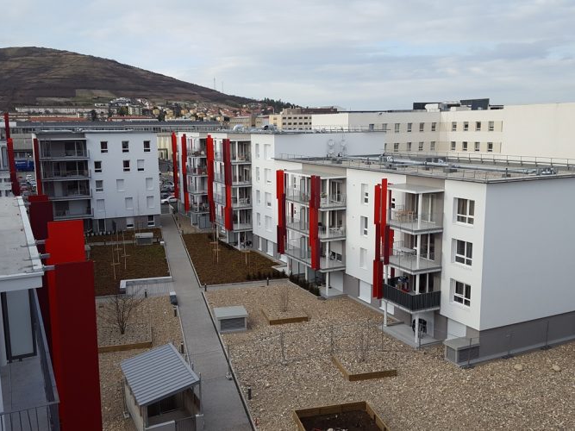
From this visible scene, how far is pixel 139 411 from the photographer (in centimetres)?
1757

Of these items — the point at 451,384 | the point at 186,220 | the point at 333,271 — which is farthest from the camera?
the point at 186,220

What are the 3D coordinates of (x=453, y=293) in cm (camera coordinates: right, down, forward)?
(769, 363, 2452)

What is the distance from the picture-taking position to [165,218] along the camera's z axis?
2311 inches

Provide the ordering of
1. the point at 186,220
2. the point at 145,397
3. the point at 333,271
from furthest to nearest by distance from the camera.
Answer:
the point at 186,220, the point at 333,271, the point at 145,397

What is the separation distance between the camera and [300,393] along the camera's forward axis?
2033 cm

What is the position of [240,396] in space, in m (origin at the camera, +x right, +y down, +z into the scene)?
(-1.82, 6.98, 20.30)

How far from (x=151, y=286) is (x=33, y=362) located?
25.1 m

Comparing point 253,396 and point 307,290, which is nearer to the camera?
point 253,396

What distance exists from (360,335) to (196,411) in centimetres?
1005

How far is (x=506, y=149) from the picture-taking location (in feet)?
182

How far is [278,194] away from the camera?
36.3 meters

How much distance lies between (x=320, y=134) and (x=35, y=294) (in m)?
32.5

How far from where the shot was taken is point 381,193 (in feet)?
88.9

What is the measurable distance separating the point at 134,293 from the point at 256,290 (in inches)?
291

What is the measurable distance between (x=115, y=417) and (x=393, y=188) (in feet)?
51.2

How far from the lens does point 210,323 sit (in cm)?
2797

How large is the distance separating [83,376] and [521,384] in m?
17.7

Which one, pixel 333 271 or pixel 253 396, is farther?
pixel 333 271

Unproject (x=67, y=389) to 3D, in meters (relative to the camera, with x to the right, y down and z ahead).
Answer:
(-3.93, 3.10, 9.42)

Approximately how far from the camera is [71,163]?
50.0 m

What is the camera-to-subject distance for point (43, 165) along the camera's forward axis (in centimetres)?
4829
